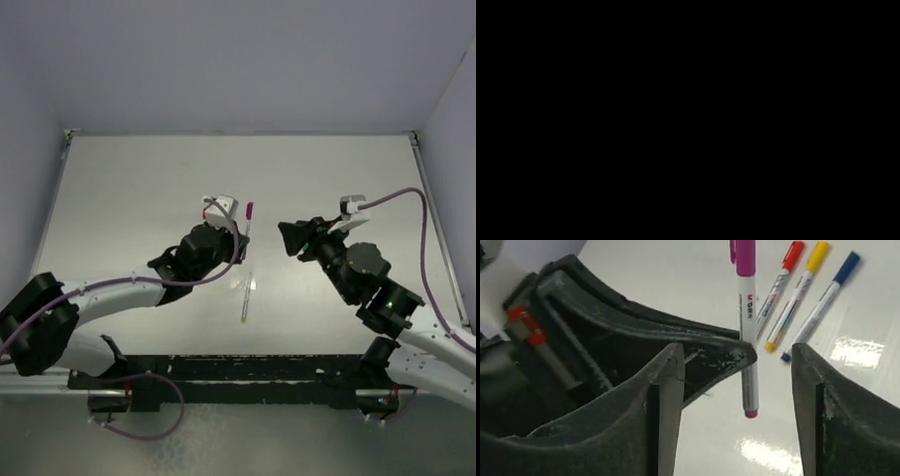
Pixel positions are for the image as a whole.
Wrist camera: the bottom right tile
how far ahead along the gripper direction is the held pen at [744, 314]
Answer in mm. 66
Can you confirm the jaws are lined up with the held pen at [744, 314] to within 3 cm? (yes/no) No.
